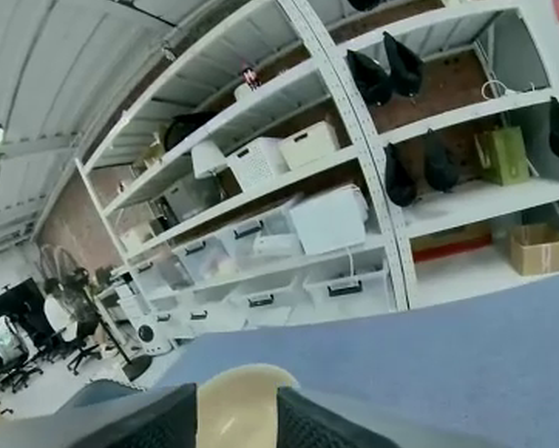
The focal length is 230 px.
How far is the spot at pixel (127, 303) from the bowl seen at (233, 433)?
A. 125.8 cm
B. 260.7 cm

B.

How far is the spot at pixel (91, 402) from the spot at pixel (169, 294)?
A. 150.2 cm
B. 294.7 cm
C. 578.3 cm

A.

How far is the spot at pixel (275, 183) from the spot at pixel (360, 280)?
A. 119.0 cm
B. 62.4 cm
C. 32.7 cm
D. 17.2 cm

B.

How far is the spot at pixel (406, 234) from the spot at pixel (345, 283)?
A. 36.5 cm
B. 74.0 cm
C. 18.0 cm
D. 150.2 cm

A.

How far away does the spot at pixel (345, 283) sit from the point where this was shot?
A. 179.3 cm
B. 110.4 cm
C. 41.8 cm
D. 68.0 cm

B.

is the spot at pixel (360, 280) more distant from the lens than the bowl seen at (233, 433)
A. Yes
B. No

A.

